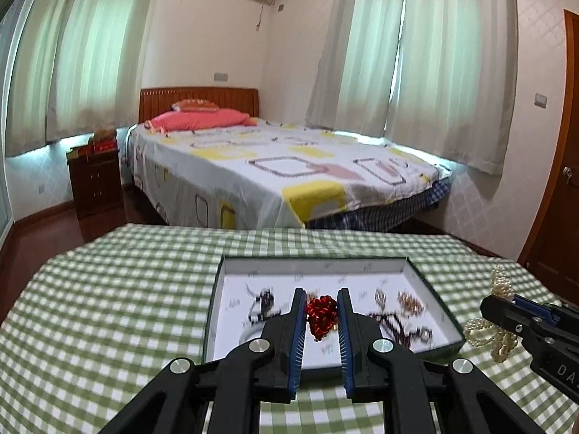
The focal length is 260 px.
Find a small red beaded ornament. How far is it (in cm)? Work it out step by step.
Pixel: (323, 311)
Edges: (318, 298), (328, 333)
Span in the image = √((328 − 318)² + (333 − 298)²) = 36 px
Actual span ≈ 1.9 cm
Depth = focal length × actual span / span in the image = 260 × 1.9 / 36 = 13.7 cm
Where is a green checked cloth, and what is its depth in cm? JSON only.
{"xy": [111, 309], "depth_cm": 27.9}
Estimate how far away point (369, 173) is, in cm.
102.8
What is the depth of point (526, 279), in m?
0.512
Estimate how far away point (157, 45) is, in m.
1.533
